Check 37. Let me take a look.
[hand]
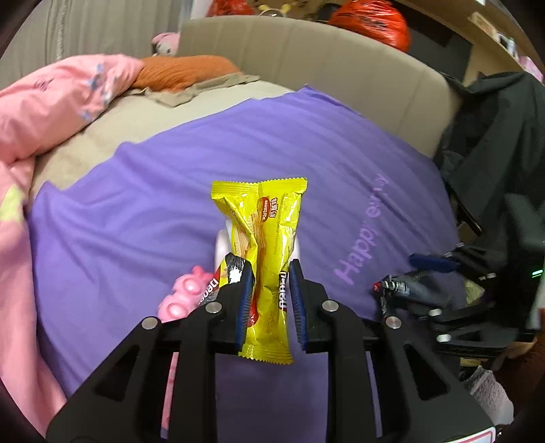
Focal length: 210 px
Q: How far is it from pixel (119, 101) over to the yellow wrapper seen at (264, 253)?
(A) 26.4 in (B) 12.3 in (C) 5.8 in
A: (A)
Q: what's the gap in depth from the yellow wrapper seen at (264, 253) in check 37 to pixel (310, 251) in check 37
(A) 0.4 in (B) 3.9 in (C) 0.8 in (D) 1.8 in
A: (B)
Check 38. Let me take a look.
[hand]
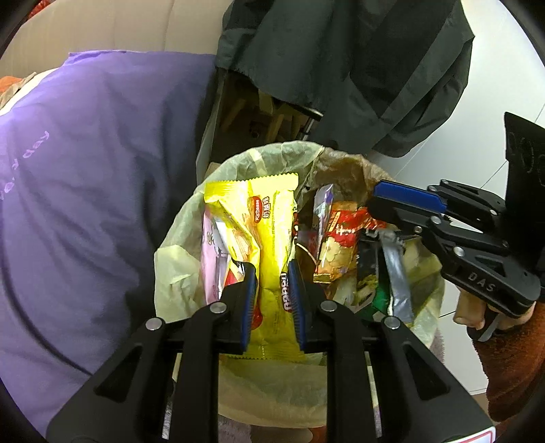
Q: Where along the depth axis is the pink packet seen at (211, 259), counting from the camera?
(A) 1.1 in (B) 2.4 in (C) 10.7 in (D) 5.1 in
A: (D)
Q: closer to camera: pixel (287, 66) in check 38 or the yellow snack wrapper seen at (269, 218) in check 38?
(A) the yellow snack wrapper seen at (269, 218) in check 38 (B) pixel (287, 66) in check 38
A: (A)
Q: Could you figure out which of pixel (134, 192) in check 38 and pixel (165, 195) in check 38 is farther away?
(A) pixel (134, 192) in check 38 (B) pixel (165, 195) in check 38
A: (B)
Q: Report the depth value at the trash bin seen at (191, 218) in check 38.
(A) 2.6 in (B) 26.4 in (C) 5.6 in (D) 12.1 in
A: (C)
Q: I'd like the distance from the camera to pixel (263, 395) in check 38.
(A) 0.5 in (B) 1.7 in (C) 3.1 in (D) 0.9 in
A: (C)
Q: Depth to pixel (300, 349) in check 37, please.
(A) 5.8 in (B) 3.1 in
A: (A)
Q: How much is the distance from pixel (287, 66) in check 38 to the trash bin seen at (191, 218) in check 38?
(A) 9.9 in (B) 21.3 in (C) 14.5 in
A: (C)
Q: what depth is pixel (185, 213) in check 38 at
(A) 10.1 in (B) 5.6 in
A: (B)
